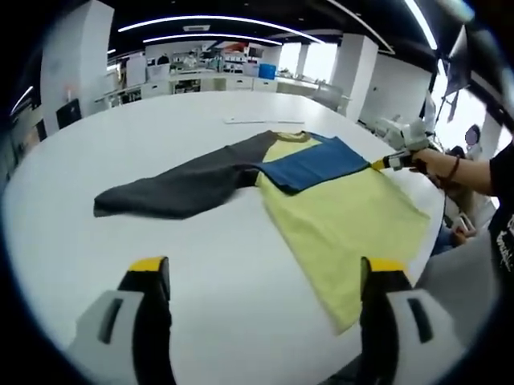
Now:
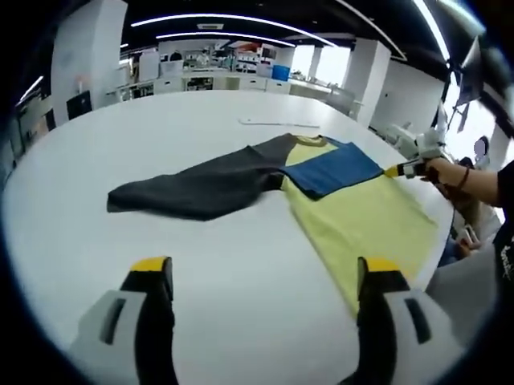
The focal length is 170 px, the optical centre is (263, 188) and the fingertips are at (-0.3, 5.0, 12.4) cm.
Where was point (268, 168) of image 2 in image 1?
[244, 165]
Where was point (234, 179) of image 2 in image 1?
[211, 177]
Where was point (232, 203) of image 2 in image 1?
[208, 201]
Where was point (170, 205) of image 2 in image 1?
[151, 207]
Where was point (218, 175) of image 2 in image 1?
[195, 174]
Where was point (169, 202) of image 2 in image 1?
[149, 204]
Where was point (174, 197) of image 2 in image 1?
[154, 199]
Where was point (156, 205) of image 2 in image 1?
[138, 207]
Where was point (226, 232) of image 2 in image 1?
[202, 229]
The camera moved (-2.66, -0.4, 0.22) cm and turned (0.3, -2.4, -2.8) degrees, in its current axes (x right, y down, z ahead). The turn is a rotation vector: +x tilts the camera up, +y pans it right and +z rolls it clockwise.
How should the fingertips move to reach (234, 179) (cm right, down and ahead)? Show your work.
In image 1: (211, 177)
Lens distortion: too large to triangulate
Depth by eye: about 26.6 cm
Right of the camera = (x - centre x) * depth / focal length = (234 - 263) * 26.6 / 170 = -4.5 cm
Down from the camera = (y - centre y) * depth / focal length = (179 - 188) * 26.6 / 170 = -1.4 cm
Offset = (right, down, depth) - fingertips = (-4.5, -1.4, 26.6) - (-0.3, 5.0, 12.4) = (-4.2, -6.4, 14.2) cm
Between the fingers? no
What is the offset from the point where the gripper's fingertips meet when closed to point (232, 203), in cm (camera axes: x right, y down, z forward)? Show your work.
In image 1: (208, 201)
Lens distortion: too large to triangulate
Depth by eye: about 23.4 cm
Right of the camera = (x - centre x) * depth / focal length = (232 - 263) * 23.4 / 170 = -4.3 cm
Down from the camera = (y - centre y) * depth / focal length = (203 - 188) * 23.4 / 170 = 2.1 cm
Offset = (right, down, depth) - fingertips = (-4.3, 2.1, 23.4) - (-0.3, 5.0, 12.4) = (-4.0, -2.9, 11.0) cm
Between the fingers? no
